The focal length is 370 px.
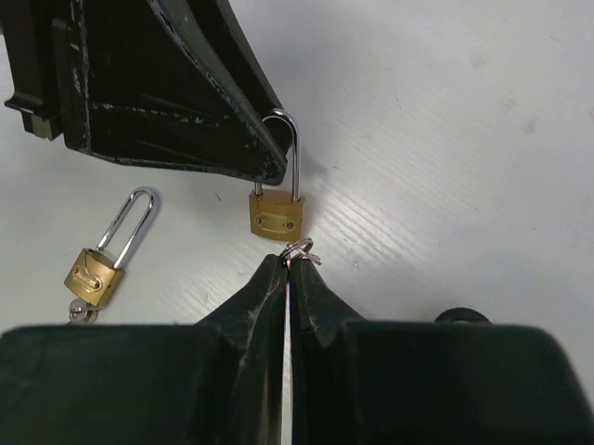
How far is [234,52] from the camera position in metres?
0.16

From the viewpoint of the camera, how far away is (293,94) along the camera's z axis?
0.23m

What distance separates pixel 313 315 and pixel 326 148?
0.15m

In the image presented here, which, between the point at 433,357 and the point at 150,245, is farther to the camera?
the point at 150,245

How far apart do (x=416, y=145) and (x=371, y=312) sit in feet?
0.32

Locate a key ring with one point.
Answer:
(301,249)

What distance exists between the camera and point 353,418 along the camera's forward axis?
29 millimetres

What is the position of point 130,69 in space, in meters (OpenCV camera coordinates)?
(-0.059, -0.054, 0.130)

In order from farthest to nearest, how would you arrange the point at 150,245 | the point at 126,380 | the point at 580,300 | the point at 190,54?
the point at 150,245 → the point at 580,300 → the point at 190,54 → the point at 126,380

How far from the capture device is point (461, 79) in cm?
20.5

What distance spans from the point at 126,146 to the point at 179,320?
0.12 m

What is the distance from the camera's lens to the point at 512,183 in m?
0.19

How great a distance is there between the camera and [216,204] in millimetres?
226

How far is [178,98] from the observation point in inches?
5.40

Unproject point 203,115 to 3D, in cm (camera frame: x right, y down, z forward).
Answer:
(-3.5, -4.1, 14.1)

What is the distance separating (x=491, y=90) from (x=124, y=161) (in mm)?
192

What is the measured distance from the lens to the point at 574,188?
0.18 metres
